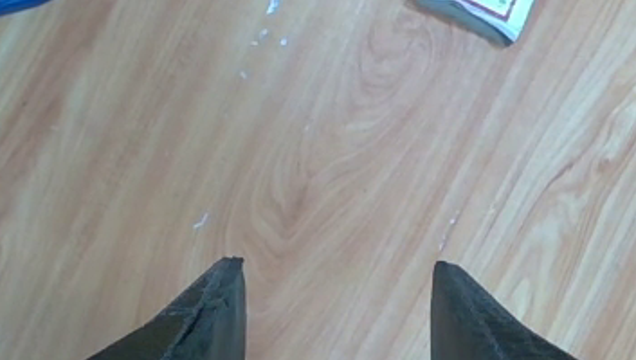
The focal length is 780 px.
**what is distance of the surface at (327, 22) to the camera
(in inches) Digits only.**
10.8

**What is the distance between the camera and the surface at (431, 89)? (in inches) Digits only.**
11.1

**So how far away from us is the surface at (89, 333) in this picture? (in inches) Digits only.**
10.4

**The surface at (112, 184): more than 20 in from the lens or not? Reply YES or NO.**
NO

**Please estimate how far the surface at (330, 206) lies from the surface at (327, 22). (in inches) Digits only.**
2.5

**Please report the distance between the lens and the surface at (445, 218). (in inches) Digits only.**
11.2

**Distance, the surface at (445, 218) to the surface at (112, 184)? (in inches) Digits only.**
4.6

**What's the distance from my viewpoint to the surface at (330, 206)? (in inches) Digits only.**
10.9

